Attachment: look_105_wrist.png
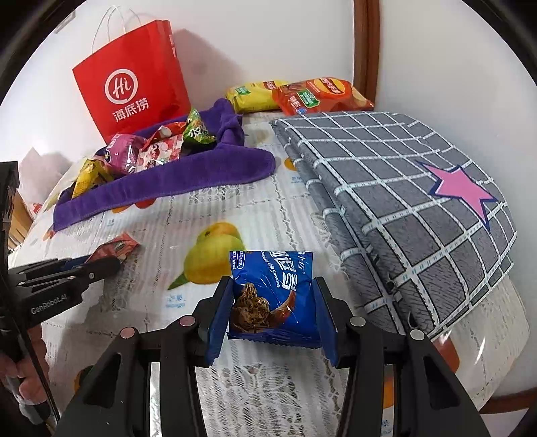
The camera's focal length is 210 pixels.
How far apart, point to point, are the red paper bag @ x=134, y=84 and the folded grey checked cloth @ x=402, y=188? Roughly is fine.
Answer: approx. 50 centimetres
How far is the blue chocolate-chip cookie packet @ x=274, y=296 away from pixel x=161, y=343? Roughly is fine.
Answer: approx. 6 centimetres
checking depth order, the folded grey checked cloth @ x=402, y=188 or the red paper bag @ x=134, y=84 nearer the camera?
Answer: the folded grey checked cloth
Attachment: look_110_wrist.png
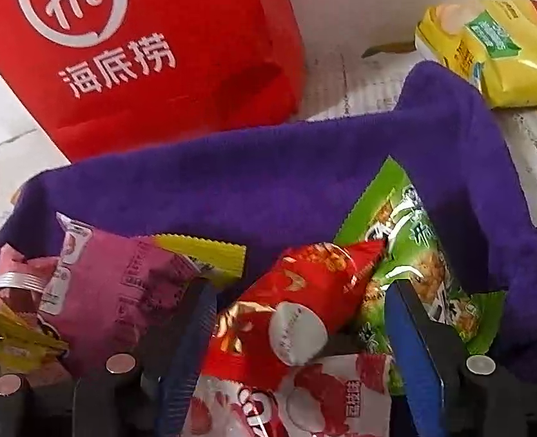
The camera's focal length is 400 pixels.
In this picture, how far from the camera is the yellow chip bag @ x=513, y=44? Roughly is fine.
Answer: approx. 20 centimetres
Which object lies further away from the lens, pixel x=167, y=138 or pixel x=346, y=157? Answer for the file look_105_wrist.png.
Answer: pixel x=167, y=138
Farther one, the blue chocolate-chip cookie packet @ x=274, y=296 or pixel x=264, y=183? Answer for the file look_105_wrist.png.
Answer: pixel x=264, y=183
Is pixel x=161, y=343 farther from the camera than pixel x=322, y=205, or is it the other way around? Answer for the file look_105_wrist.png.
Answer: pixel x=322, y=205
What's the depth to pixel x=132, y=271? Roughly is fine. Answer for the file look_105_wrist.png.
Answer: approx. 16 centimetres
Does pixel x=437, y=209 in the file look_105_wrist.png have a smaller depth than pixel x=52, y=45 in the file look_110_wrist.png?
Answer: yes
